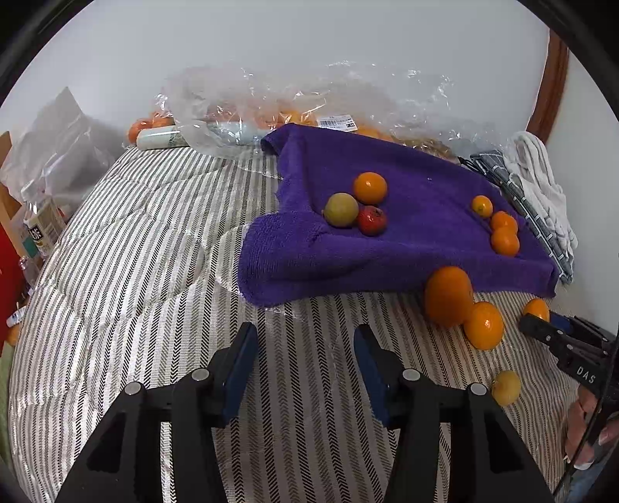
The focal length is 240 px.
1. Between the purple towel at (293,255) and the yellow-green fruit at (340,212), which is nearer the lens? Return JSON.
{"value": "purple towel"}
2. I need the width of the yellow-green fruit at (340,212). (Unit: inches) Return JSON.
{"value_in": 0.9}
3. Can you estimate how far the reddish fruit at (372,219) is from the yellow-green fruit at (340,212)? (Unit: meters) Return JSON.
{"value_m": 0.025}
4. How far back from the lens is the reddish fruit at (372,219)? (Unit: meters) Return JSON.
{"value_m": 0.170}
